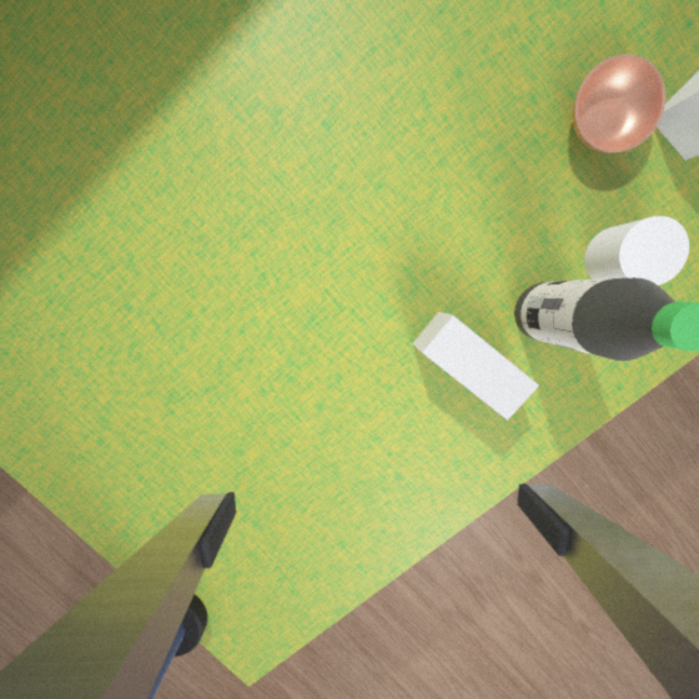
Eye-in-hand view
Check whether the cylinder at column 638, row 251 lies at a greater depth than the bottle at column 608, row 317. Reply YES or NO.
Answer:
YES.
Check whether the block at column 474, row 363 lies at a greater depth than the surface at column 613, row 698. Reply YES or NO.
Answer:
NO.
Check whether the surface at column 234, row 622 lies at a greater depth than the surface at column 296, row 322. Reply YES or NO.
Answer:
YES.
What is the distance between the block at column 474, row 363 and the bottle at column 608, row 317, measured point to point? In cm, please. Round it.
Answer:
11cm.
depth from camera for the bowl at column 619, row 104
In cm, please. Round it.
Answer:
33cm.
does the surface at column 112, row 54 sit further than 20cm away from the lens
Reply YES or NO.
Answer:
YES.
